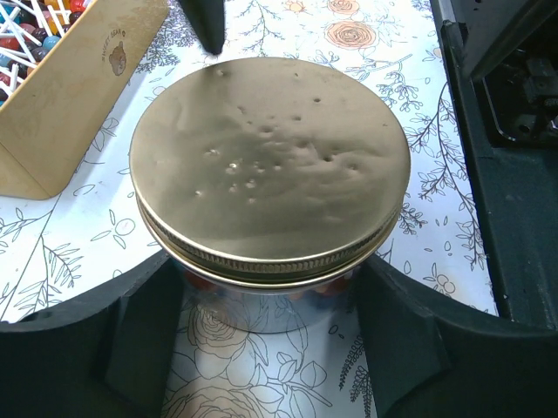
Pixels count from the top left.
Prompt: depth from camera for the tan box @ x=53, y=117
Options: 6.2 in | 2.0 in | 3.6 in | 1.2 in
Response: 6.2 in

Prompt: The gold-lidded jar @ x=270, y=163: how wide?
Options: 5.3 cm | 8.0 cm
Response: 8.0 cm

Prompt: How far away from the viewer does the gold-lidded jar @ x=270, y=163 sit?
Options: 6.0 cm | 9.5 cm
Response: 9.5 cm

